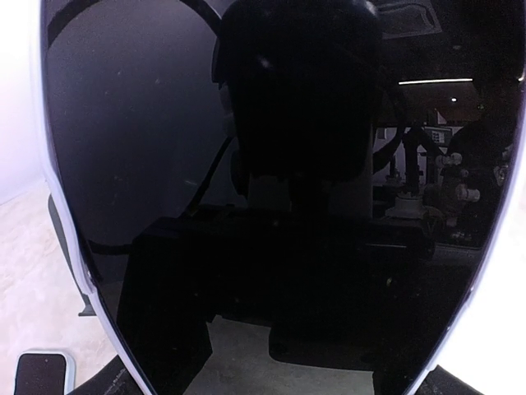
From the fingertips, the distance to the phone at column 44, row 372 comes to 10 inches.
